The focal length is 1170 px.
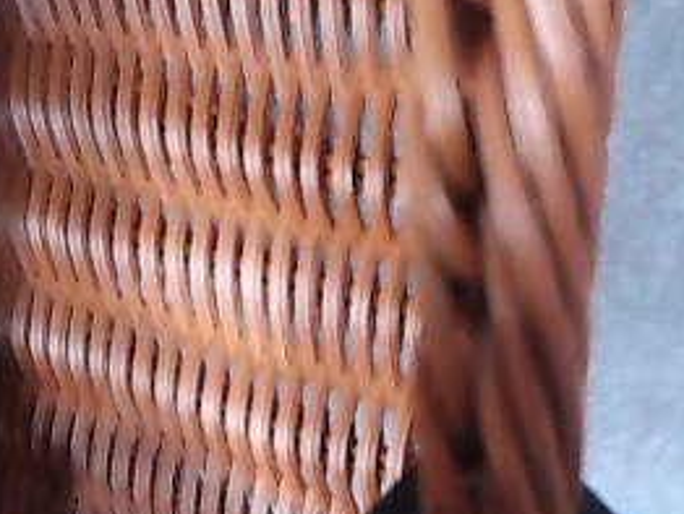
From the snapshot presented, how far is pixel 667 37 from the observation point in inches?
11.54

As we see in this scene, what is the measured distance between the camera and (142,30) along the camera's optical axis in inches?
7.74

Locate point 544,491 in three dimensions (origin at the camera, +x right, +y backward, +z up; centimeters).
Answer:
(1.7, -9.7, -2.0)

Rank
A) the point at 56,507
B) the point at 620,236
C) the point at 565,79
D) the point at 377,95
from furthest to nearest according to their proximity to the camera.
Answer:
the point at 620,236 > the point at 56,507 > the point at 377,95 > the point at 565,79

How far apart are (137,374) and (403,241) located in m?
0.064

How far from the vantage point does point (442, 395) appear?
100 mm

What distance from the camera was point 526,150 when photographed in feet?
0.296

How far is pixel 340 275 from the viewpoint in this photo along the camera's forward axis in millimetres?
179

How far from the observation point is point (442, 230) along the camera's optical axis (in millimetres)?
96

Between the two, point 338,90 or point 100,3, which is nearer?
point 338,90

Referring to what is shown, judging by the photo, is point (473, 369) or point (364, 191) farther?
point (364, 191)

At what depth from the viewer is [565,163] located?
9.0 centimetres

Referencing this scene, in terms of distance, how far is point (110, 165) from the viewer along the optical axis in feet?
0.678

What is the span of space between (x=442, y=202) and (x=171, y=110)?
0.108 m

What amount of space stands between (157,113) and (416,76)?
109 mm

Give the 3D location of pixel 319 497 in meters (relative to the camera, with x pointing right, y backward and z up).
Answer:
(-0.003, -0.188, -0.038)

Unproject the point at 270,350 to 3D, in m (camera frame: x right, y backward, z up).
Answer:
(-0.011, -0.191, -0.015)

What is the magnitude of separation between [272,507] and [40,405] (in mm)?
59

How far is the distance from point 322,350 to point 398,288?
0.061 ft

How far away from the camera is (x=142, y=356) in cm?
21.0

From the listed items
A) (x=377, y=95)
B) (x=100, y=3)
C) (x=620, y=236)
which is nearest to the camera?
(x=377, y=95)
